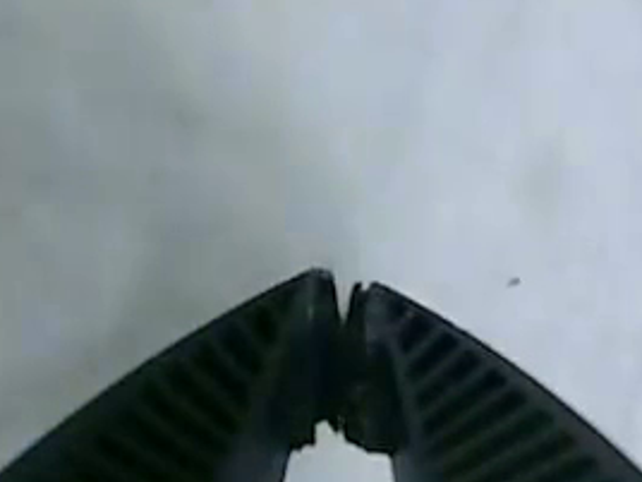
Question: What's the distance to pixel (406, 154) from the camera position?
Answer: Around 0.133 meters.

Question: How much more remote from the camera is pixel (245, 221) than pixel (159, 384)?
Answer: Around 0.024 meters.

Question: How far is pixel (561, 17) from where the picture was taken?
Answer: Around 0.133 meters.

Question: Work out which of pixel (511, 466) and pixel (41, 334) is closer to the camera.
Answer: Pixel (511, 466).

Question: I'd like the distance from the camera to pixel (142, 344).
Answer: Around 0.134 meters.

